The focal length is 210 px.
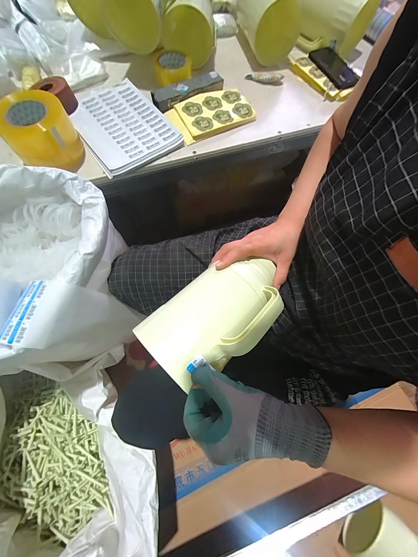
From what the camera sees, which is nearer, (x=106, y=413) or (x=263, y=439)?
(x=263, y=439)

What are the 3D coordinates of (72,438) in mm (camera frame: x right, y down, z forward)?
(-420, 495, 658)

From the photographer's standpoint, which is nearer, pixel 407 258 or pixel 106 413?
pixel 407 258

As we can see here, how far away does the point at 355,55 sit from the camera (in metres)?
0.694

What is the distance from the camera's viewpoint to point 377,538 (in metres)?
0.459

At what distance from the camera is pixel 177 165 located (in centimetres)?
54.9

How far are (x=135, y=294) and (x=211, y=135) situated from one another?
1.477ft

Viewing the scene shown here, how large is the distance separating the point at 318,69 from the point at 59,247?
85.2 centimetres

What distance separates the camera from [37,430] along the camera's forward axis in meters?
0.690

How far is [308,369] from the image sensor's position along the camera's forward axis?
0.392 meters

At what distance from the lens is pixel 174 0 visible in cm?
50.5

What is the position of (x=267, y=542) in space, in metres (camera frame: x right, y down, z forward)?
(0.127, 0.567, 0.457)

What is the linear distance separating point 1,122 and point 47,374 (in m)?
0.559

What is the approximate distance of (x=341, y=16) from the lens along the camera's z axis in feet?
1.885

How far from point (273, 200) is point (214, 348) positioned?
2.994 feet

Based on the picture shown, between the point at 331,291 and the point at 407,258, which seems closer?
the point at 407,258

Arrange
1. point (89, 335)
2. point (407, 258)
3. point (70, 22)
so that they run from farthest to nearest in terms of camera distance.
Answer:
point (70, 22), point (89, 335), point (407, 258)

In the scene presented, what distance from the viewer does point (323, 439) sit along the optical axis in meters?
0.211

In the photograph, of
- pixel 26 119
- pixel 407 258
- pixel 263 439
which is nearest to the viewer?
pixel 407 258

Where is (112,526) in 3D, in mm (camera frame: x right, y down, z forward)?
(-272, 702, 602)

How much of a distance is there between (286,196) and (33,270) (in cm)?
99.9

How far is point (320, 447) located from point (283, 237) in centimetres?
28.2

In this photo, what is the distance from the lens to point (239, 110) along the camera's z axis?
0.568 meters
